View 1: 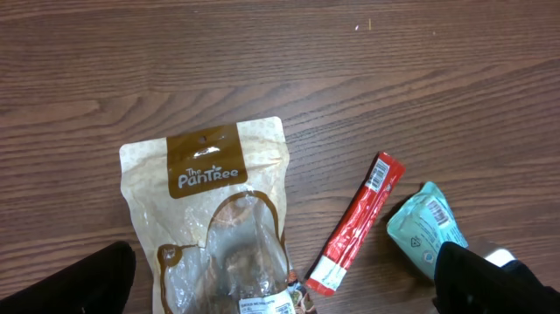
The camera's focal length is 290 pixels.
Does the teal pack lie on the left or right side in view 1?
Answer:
right
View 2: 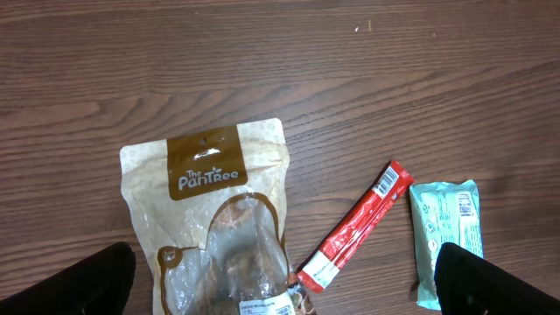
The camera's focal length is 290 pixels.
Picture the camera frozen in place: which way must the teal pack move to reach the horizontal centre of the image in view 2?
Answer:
left
